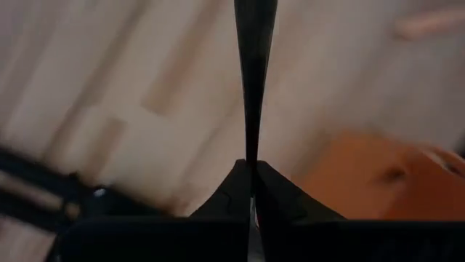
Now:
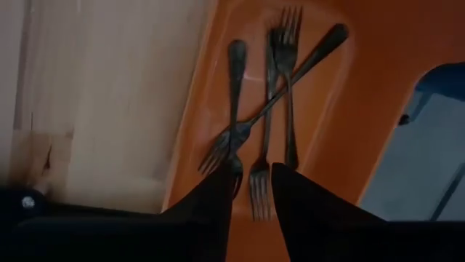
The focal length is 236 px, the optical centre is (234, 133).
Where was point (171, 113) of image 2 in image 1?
hidden
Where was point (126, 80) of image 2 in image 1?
hidden
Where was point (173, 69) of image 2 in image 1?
[291, 172]
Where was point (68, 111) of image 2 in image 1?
[218, 179]
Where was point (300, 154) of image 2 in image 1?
hidden
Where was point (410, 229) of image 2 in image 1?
on the gripper
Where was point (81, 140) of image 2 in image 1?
hidden
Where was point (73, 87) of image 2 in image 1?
[229, 167]
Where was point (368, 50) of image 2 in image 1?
[423, 198]
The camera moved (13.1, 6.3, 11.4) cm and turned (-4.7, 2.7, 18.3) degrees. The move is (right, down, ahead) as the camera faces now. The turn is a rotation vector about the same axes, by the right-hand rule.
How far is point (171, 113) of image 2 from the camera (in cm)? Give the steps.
Same point in image 1: hidden, so can't triangulate
Estimated depth ≈ 23.6 cm
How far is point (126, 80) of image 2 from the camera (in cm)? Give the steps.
Same point in image 1: hidden, so can't triangulate
Estimated depth ≈ 21.6 cm
